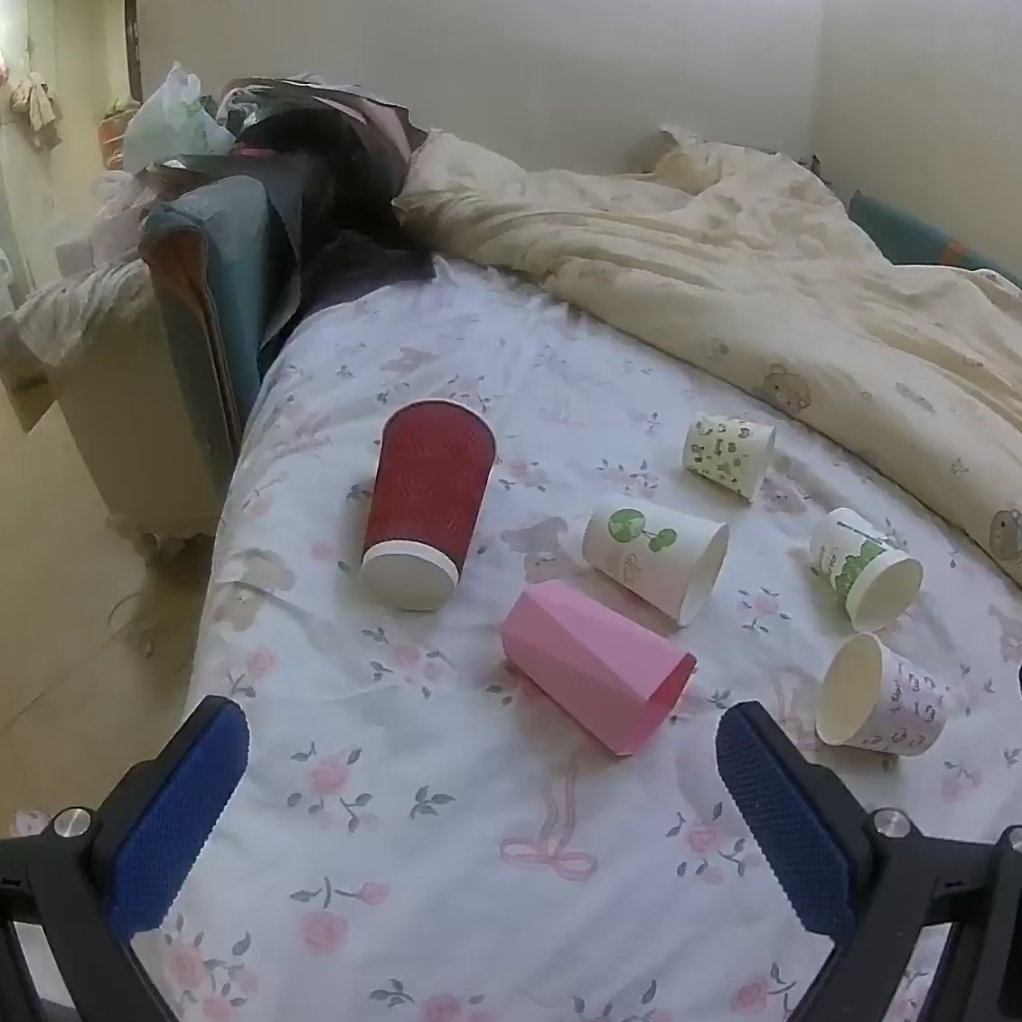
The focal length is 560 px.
Not the length, the width: how wide is the red ribbed cup @ (426, 506) in mm? Return JSON. -> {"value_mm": 71}
Which one is less deep in the scene, the pink faceted cup @ (594, 663) or the red ribbed cup @ (426, 506)? Return JSON. -> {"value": "pink faceted cup"}
Tell me how far into the scene the floral bed sheet @ (442, 867) sits, measured from the camera. In mm, please. Return JSON. -> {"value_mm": 231}
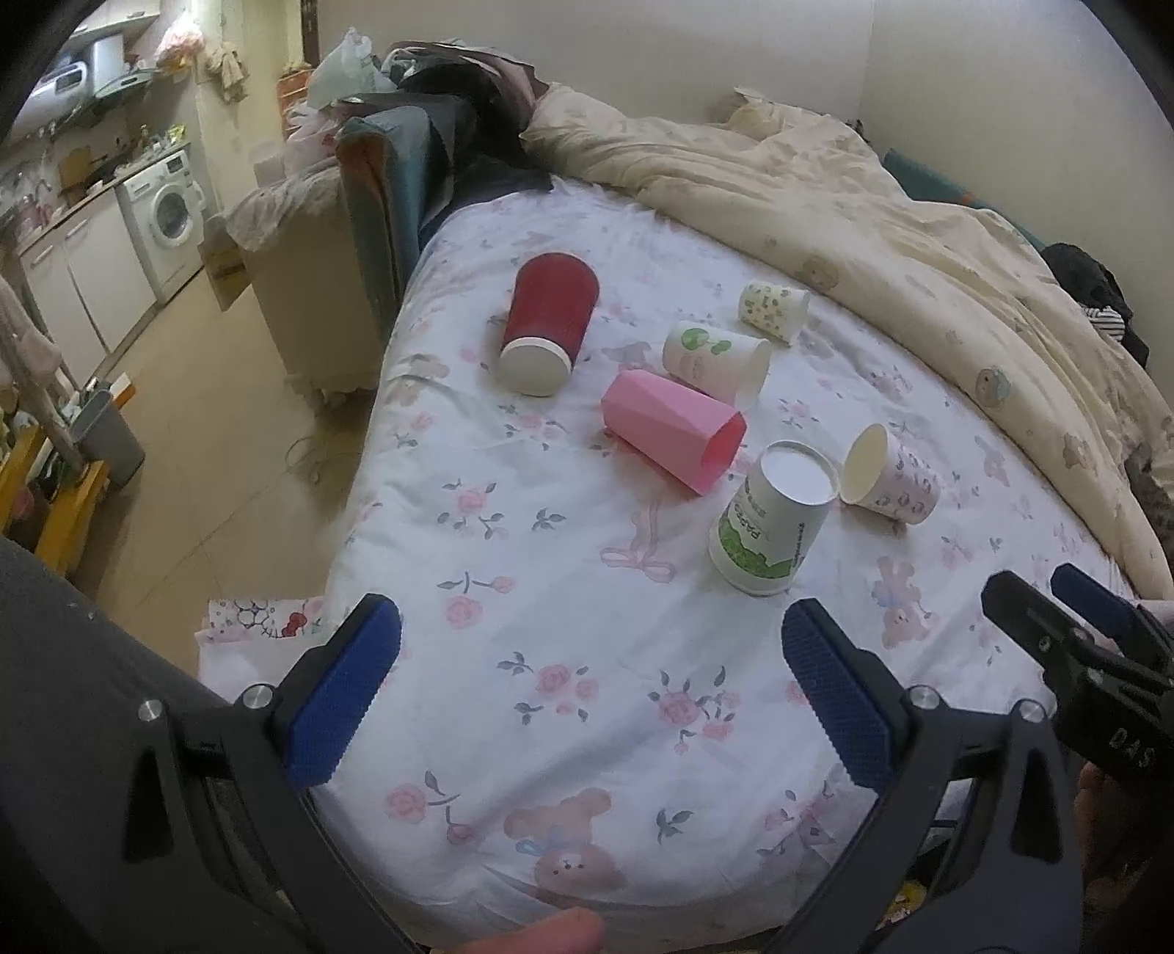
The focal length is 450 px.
Which one is less deep in the scene, the pink cup @ (672, 430) or the red cup @ (547, 323)? Return JSON. -> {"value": "pink cup"}
Tell me how far into the scene the flowered bed sheet @ (557, 660) sits, measured from the camera. In mm, please. Return JSON. -> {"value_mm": 231}
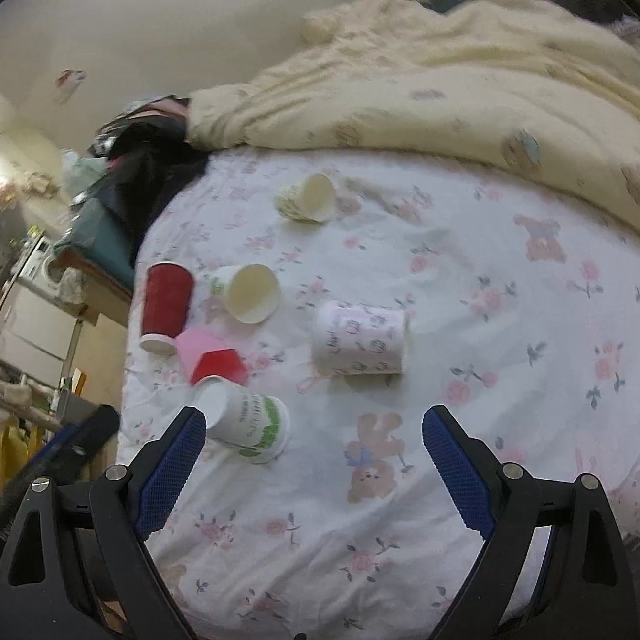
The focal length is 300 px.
Tell me how far into the scene the pink-print cup @ (361, 340) sits, measured from the camera. In mm, please. Return JSON. -> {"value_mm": 232}
